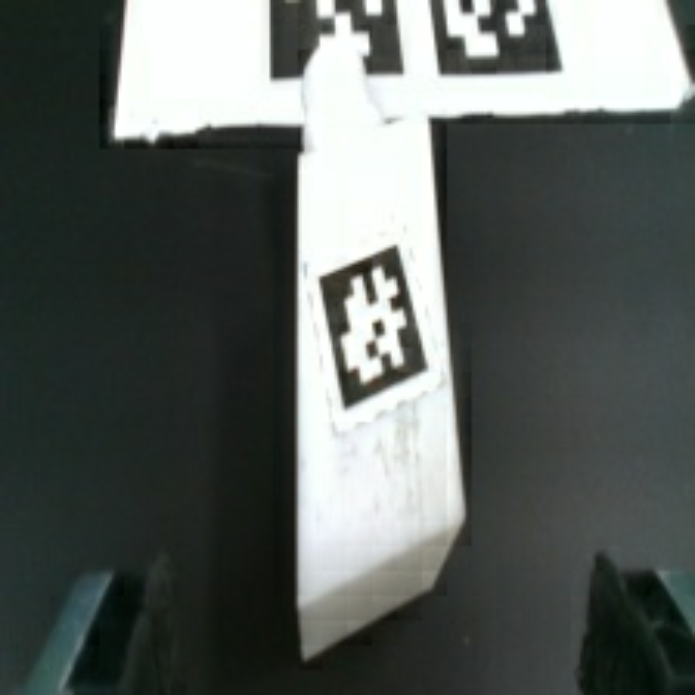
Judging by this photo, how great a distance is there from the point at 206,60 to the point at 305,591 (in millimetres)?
123

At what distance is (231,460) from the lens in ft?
0.445

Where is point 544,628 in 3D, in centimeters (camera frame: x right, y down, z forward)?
(5.0, 4.2, 12.9)

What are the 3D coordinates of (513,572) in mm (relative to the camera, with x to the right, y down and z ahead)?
(43, 35, 132)

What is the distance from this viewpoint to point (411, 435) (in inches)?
4.07

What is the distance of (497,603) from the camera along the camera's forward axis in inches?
5.10

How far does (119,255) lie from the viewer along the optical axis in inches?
5.94

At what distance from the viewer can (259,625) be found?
0.408 ft

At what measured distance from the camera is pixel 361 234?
0.116 meters

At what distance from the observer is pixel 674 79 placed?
18.7cm

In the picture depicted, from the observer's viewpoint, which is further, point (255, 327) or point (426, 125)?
point (255, 327)

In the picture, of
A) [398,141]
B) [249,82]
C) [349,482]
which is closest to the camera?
[349,482]

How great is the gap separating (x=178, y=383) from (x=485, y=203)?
103 mm

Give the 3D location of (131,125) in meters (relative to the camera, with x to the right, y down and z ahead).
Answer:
(-0.074, -0.041, 0.165)

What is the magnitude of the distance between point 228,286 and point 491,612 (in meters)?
0.092

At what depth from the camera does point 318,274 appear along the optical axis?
4.44 inches

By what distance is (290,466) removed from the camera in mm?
136

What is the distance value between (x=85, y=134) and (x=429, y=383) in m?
0.127

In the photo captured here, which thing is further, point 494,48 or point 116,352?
point 494,48

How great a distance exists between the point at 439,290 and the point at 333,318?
0.025 meters

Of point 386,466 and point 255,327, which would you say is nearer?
point 386,466

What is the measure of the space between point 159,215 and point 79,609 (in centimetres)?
9.7

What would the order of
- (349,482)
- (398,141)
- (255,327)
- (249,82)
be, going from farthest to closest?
(249,82), (255,327), (398,141), (349,482)
